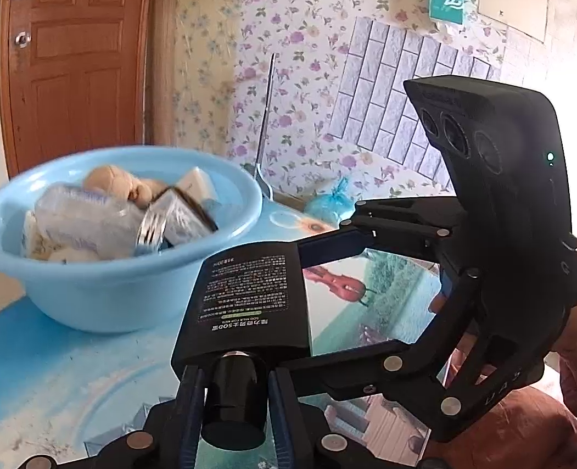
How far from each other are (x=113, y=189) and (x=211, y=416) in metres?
0.217

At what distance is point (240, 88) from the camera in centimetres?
160.2

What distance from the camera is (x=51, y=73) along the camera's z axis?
3.879 ft

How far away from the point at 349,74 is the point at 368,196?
55.8 cm

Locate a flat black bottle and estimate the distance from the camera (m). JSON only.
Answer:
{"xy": [251, 299], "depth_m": 0.147}

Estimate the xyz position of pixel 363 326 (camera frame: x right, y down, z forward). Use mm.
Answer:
(71, 82, 299)

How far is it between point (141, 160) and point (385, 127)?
1.235 m

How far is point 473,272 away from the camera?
0.437 feet

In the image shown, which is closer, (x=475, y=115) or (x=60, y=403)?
(x=475, y=115)

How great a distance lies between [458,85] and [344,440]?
0.121 metres

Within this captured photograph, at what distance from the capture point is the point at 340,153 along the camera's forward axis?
1510 mm

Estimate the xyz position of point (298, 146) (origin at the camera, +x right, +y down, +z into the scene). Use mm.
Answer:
(56, -421, 1589)

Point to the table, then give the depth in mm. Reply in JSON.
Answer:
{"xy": [11, 394], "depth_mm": 158}

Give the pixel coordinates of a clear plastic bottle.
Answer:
(87, 222)

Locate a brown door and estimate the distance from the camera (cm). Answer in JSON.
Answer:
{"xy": [72, 43], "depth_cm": 120.8}

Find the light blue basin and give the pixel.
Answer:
(79,290)

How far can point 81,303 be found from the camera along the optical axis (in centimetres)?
18.9

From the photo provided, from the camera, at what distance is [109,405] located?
17.8cm

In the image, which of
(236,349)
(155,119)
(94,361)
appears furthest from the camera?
(155,119)

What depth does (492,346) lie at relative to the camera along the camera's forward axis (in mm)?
106

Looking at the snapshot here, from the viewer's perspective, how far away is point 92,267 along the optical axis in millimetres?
158

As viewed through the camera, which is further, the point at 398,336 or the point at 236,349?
the point at 398,336
